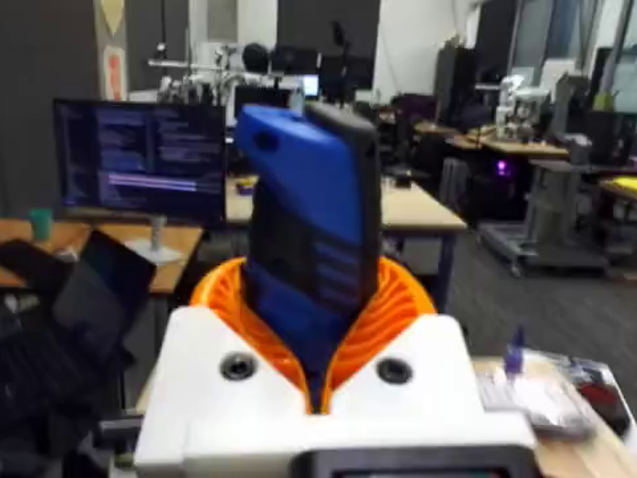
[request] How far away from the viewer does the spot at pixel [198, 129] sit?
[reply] 1.485 m.
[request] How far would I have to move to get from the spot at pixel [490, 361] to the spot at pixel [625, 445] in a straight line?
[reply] 0.231 m.
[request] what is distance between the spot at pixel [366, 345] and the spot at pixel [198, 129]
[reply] 1.447 m.
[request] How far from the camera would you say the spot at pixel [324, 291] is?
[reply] 0.156 m.
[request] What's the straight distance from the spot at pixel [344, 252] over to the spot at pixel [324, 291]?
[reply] 0.015 m.
